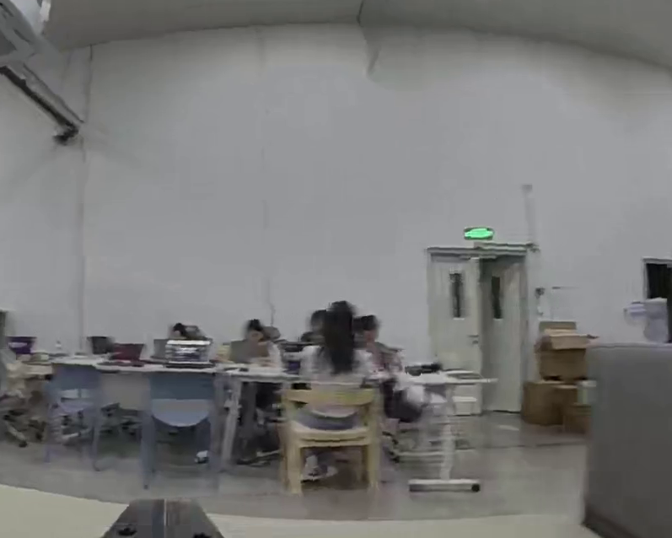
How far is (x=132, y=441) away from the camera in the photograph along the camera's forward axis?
397.3cm

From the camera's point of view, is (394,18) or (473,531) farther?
(394,18)

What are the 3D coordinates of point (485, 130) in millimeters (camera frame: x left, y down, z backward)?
(-2231, -1947, -6727)

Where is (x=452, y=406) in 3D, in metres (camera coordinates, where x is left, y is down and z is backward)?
(-0.813, 0.877, -3.130)

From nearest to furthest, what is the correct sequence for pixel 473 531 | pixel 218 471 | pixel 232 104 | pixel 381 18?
1. pixel 473 531
2. pixel 218 471
3. pixel 381 18
4. pixel 232 104

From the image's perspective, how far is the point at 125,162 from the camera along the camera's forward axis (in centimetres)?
605.6

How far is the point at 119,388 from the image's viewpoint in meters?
3.536

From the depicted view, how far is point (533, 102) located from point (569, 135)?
2.390 ft

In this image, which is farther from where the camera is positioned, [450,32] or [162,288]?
[450,32]

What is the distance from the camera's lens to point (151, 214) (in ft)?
19.655

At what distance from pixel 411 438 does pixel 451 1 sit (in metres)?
5.724

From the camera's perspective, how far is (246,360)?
14.163 feet

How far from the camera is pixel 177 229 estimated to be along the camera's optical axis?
599.9 cm

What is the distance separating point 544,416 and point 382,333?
7.574ft

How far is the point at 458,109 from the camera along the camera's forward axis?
6.724 m

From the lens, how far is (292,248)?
241.54 inches

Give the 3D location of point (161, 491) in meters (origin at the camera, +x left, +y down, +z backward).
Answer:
(1.049, 1.437, -2.711)

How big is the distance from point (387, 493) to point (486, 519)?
187.3 cm

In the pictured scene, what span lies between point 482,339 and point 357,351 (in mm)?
4239

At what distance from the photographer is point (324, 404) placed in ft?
9.463

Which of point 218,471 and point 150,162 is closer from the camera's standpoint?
point 218,471

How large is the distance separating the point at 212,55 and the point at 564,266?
5.768 meters

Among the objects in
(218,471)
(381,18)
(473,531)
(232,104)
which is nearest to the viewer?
(473,531)
